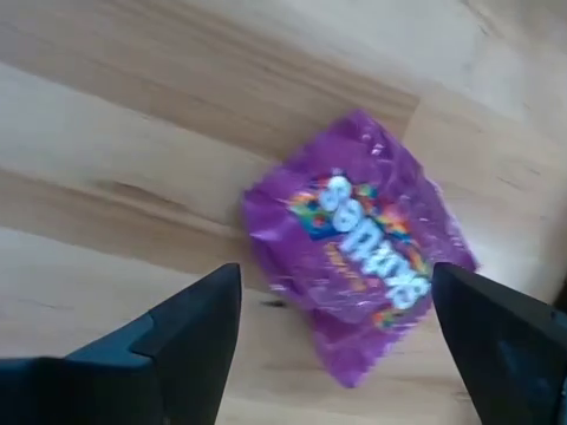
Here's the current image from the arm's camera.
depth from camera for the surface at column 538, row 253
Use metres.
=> Around 0.156 metres.
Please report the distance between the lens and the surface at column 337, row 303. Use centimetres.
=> 13.5 centimetres or so.
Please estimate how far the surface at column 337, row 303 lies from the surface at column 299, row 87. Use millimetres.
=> Straight line: 75 millimetres.
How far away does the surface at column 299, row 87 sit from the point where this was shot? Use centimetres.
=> Close to 12.4 centimetres.
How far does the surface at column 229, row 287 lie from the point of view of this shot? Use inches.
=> Around 3.7 inches.
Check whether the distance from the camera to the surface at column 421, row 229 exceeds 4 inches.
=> Yes
